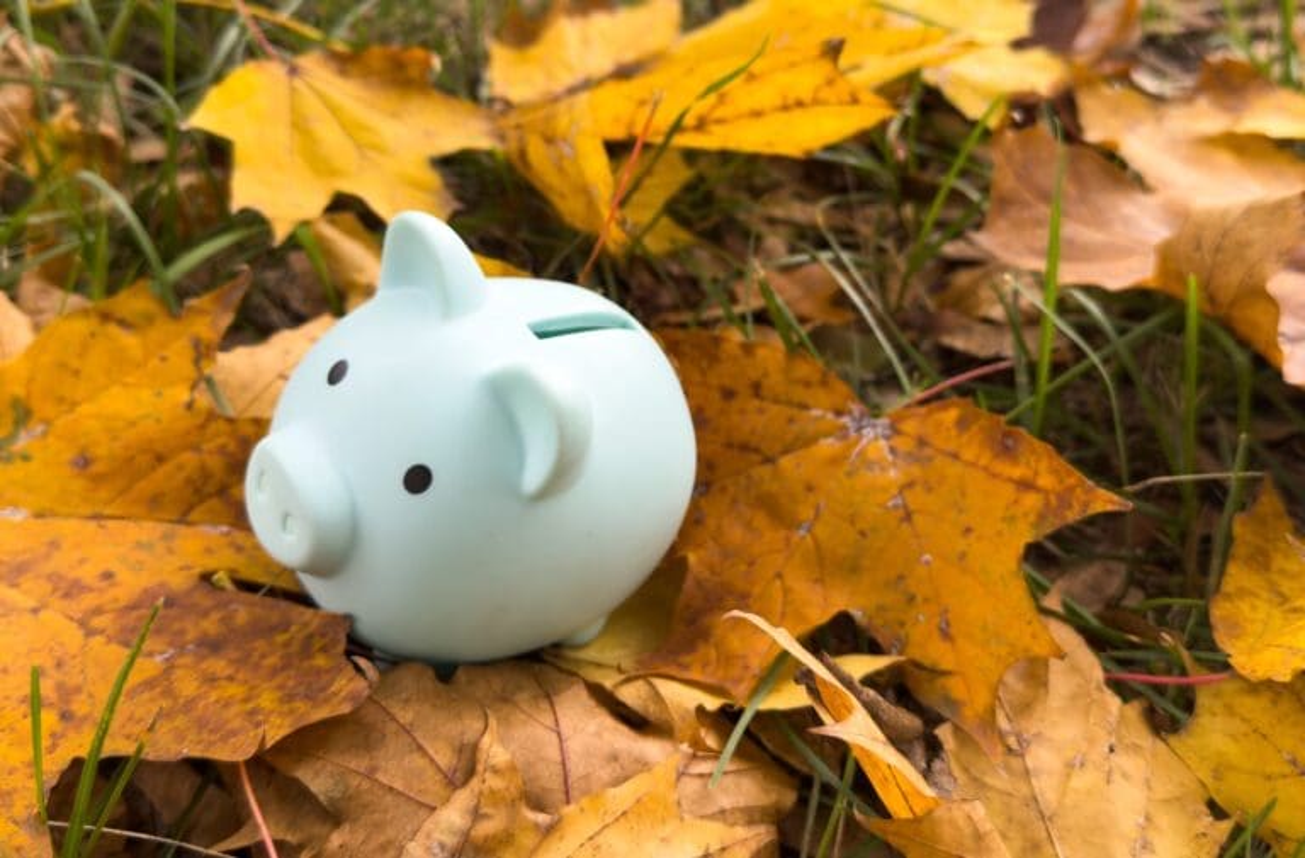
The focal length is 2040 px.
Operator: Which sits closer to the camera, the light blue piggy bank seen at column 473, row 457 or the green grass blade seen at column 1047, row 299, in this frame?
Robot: the light blue piggy bank
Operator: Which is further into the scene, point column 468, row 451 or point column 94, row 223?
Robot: point column 94, row 223
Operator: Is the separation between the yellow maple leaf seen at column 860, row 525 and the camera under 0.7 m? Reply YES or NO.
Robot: YES
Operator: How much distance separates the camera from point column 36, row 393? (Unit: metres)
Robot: 0.469 m
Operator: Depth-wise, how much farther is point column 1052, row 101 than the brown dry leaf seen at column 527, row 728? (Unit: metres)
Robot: 0.181 m
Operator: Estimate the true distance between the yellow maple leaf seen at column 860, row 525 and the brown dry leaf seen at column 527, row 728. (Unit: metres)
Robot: 0.088 m
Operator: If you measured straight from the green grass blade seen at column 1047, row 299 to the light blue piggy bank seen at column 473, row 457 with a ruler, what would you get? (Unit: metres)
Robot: 0.164 m
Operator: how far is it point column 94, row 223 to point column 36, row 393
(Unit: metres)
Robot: 0.098 m
